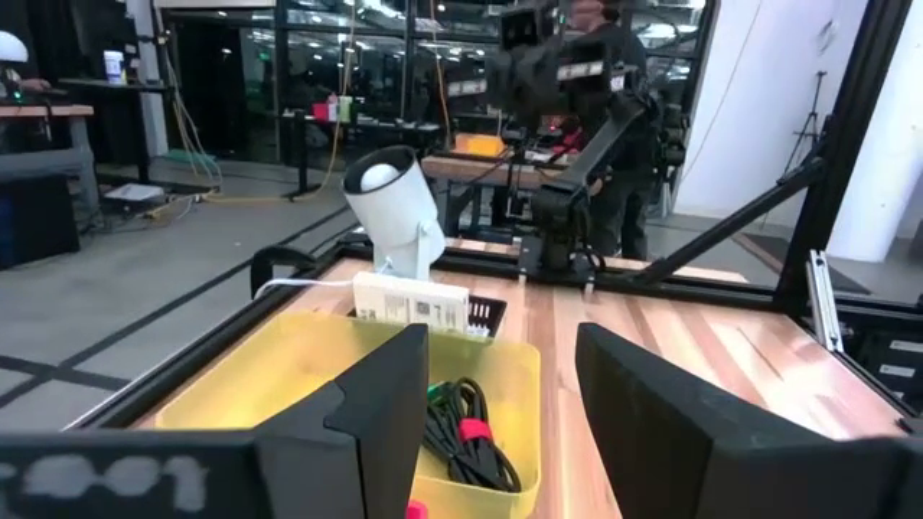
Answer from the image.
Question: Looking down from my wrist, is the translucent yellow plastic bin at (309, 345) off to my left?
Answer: yes

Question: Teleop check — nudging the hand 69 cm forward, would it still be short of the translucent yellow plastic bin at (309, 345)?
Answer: no

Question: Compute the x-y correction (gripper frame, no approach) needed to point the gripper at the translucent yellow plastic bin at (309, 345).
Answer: left by 16.9 cm / down by 18.2 cm

